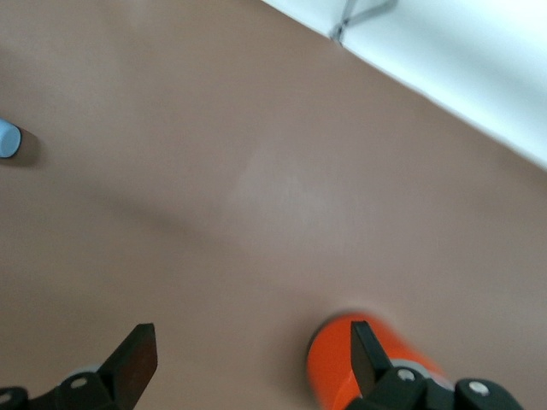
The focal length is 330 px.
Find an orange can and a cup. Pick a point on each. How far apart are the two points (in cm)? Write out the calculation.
Orange can: pixel (343, 366), depth ≈ 47.9 cm
Cup: pixel (8, 139), depth ≈ 51.6 cm
Offset across the image ≈ 62.0 cm
Depth offset = 51.6 - 47.9 = 3.7 cm
Straight-line distance = √(offset across the image² + depth offset²) = √(62.0² + 3.7²) = 62.1 cm
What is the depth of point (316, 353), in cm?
56.9
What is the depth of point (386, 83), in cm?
62.0
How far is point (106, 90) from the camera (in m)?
0.570
